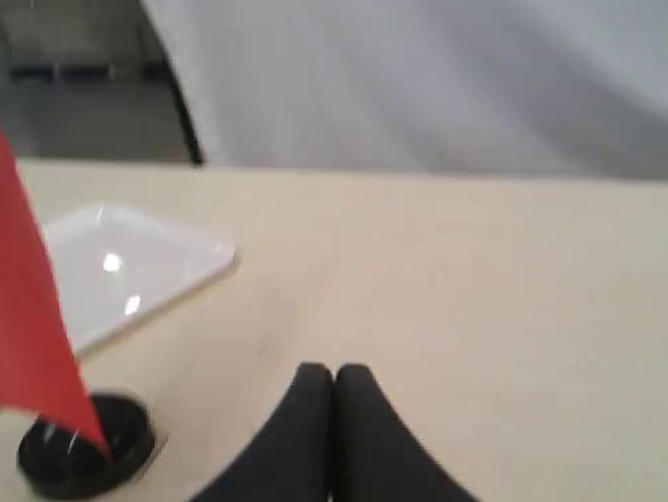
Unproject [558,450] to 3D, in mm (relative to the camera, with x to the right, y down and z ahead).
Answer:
(106, 94, 320)

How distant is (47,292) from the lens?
0.789 feet

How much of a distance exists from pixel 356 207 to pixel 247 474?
1.657 feet

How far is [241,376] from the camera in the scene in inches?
15.34

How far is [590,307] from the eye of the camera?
0.421 m

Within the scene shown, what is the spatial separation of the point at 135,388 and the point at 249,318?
0.088m

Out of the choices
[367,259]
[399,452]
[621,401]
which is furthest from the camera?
[367,259]

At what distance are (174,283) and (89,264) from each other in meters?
0.092

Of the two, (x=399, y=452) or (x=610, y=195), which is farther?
(x=610, y=195)

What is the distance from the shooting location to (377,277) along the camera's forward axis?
0.475 meters

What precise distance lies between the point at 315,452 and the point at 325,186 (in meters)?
0.546

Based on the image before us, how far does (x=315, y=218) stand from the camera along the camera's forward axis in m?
0.568

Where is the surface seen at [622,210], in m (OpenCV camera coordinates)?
(0.227, -0.032, 0.531)

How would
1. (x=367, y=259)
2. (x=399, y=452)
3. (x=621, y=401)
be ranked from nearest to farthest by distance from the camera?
(x=399, y=452)
(x=621, y=401)
(x=367, y=259)

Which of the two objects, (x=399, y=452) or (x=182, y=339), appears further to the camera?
(x=182, y=339)

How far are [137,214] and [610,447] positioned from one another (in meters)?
0.431

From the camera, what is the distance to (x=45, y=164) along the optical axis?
0.764m

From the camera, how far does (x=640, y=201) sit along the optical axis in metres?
0.542

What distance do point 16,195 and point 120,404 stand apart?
0.145 m

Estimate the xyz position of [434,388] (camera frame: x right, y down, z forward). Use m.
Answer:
(0.055, 0.075, 0.366)

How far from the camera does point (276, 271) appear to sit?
1.623 feet

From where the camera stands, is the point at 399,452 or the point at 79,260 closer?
the point at 399,452

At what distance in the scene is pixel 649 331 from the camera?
394 mm
